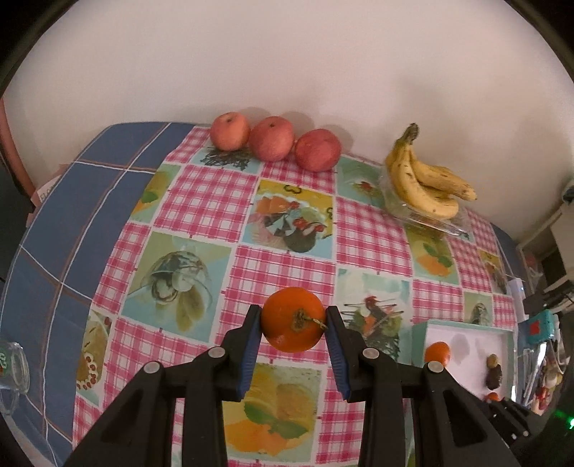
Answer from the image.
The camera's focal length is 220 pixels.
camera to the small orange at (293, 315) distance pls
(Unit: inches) 4.0
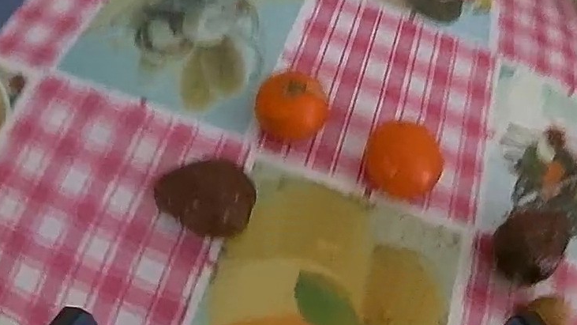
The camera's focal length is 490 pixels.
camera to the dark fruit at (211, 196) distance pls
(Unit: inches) 7.8
